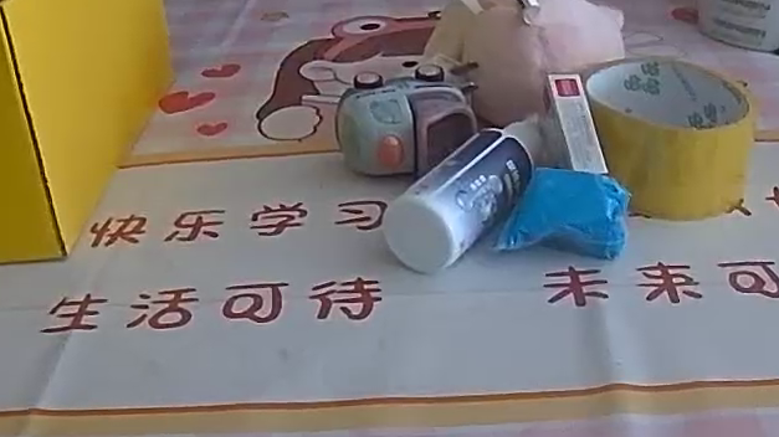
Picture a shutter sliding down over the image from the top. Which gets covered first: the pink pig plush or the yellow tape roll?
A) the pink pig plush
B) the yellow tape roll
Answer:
A)
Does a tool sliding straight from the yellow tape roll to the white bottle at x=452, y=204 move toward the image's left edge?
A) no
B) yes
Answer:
B)
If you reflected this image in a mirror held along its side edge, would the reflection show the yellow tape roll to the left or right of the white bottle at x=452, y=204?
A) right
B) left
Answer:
B)
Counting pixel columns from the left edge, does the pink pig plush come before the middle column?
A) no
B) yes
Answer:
A)
